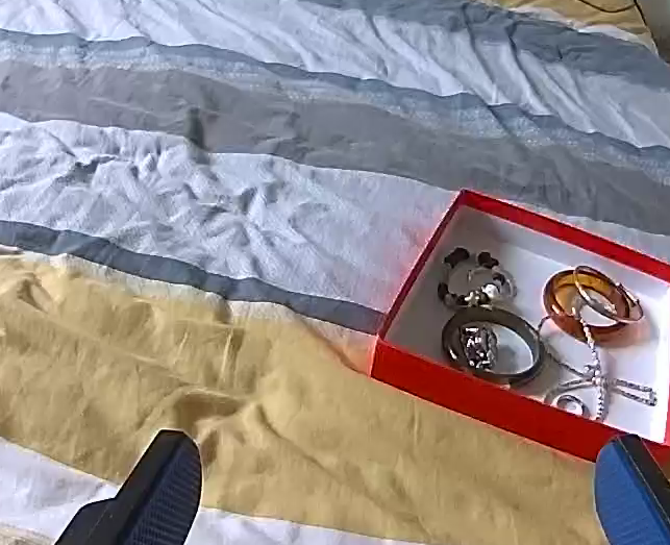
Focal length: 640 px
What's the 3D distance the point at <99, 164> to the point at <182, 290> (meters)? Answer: They're about 0.19 meters apart.
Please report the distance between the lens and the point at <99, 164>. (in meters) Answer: 0.56 meters, roughly.
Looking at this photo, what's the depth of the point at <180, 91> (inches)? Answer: It's about 27 inches away.
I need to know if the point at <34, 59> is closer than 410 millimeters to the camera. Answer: No.
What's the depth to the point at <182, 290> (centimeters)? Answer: I'd say 45 centimeters.
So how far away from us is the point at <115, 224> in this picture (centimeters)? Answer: That's 50 centimeters.
